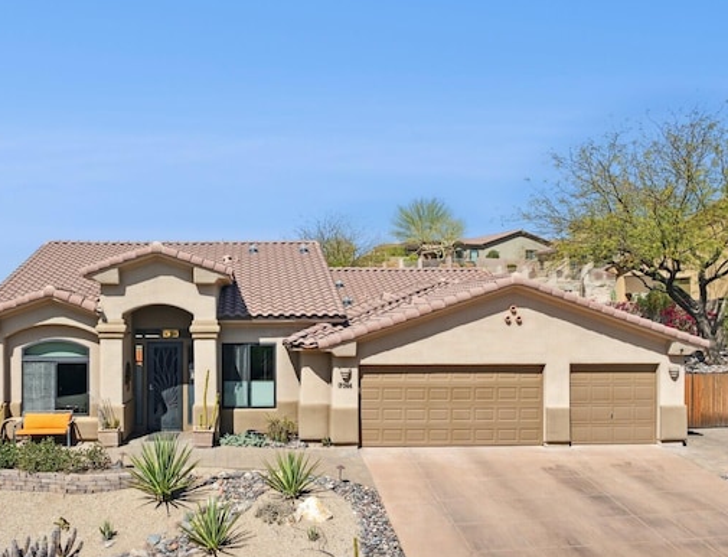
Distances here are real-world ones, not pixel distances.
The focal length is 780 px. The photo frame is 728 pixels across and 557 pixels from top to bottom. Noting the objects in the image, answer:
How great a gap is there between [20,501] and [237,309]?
7.52 metres

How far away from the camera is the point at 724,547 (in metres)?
14.0

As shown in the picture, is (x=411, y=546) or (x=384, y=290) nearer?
(x=411, y=546)

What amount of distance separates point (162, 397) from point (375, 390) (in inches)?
239

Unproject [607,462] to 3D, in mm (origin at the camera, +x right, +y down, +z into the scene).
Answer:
(5826, 4400, 19023)

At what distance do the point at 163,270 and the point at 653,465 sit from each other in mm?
12997

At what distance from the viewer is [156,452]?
51.6 ft

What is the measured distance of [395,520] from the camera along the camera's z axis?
14708mm

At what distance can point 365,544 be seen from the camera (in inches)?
529

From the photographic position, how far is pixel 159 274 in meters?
20.1

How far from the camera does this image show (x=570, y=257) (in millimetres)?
32936

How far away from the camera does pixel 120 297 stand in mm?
19915

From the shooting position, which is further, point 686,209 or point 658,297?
point 658,297

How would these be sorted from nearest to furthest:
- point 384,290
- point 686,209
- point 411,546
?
point 411,546 → point 384,290 → point 686,209

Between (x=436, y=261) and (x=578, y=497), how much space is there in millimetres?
39742

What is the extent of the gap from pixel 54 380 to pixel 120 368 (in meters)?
1.95

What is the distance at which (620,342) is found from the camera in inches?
811

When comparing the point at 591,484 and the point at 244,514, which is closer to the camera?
the point at 244,514

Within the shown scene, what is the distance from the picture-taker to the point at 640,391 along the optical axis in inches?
816

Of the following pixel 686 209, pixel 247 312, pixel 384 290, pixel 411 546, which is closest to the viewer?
pixel 411 546

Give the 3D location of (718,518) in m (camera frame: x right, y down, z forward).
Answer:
(6.80, 4.61, 15.38)

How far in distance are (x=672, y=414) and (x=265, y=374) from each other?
1071cm

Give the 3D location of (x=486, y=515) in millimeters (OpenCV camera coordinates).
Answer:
(2338, 4540, 15120)
